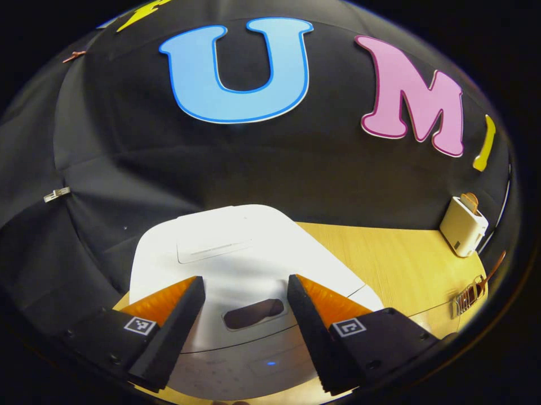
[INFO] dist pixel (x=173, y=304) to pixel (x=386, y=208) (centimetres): 54.5
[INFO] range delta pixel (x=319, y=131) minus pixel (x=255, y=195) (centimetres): -14.3
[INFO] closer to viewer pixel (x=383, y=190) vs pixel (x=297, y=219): pixel (x=383, y=190)
